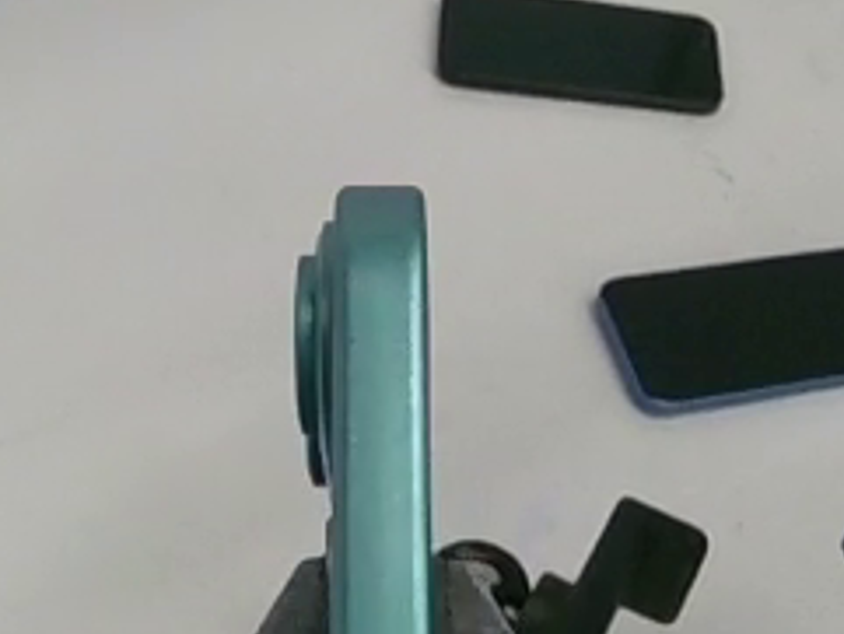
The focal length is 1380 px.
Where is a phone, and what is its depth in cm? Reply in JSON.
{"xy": [506, 40], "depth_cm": 70.3}
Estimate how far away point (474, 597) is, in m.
0.129
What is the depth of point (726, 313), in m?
0.613
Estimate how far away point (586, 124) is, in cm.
68.4
